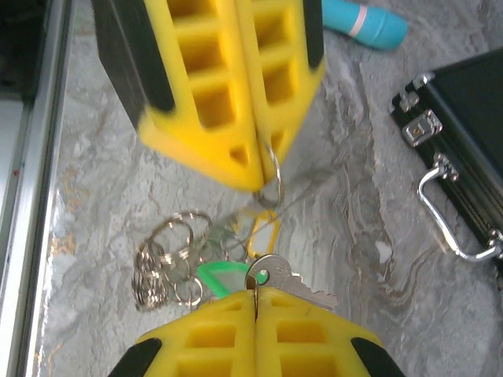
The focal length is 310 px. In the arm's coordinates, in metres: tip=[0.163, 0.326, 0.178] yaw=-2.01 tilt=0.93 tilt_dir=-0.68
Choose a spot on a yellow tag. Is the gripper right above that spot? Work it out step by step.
Yellow tag: pixel (264, 234)
Going straight down, the gripper lands at: (193, 325)
Gap right in the picture ≈ 0.057 m
Gap up in the picture ≈ 0.074 m
Picture right, in the arm's axes = (cos(yaw), sin(yaw)) = (cos(-2.01), sin(-2.01)) = (-0.425, -0.905)
Picture up, in the arm's axes = (-sin(yaw), cos(yaw)) = (0.905, -0.425)
Move = gap right · picture right + gap up · picture up = 0.057 · (-0.425, -0.905) + 0.074 · (0.905, -0.425) = (0.043, -0.083) m
New position = tip + move = (0.163, 0.326) + (0.043, -0.083) = (0.206, 0.243) m
Length of the move = √(0.043² + (-0.083)²) = 0.093 m
Lined up (within 0.02 m)? 0.093 ≥ 0.02, so no
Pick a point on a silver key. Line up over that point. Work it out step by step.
Silver key: pixel (291, 284)
Going straight down, the gripper lands at: (193, 325)
Gap right in the picture ≈ 0.012 m
Gap up in the picture ≈ 0.006 m
Picture right, in the arm's axes = (cos(yaw), sin(yaw)) = (cos(-2.01), sin(-2.01)) = (-0.425, -0.905)
Picture up, in the arm's axes = (-sin(yaw), cos(yaw)) = (0.905, -0.425)
Move = gap right · picture right + gap up · picture up = 0.012 · (-0.425, -0.905) + 0.006 · (0.905, -0.425) = (0.000, -0.013) m
New position = tip + move = (0.163, 0.326) + (0.000, -0.013) = (0.163, 0.313) m
Length of the move = √(0.000² + (-0.013)²) = 0.013 m
Already lined up (within 0.02 m)? 0.013 < 0.02, so yes
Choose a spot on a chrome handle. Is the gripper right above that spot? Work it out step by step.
Chrome handle: pixel (436, 214)
Going straight down, the gripper lands at: (193, 325)
Gap right in the picture ≈ 0.250 m
Gap up in the picture ≈ 0.108 m
Picture right, in the arm's axes = (cos(yaw), sin(yaw)) = (cos(-2.01), sin(-2.01)) = (-0.425, -0.905)
Picture up, in the arm's axes = (-sin(yaw), cos(yaw)) = (0.905, -0.425)
Move = gap right · picture right + gap up · picture up = 0.250 · (-0.425, -0.905) + 0.108 · (0.905, -0.425) = (-0.009, -0.272) m
New position = tip + move = (0.163, 0.326) + (-0.009, -0.272) = (0.154, 0.054) m
Length of the move = √((-0.009)² + (-0.272)²) = 0.272 m
Lined up (within 0.02 m)? 0.272 ≥ 0.02, so no
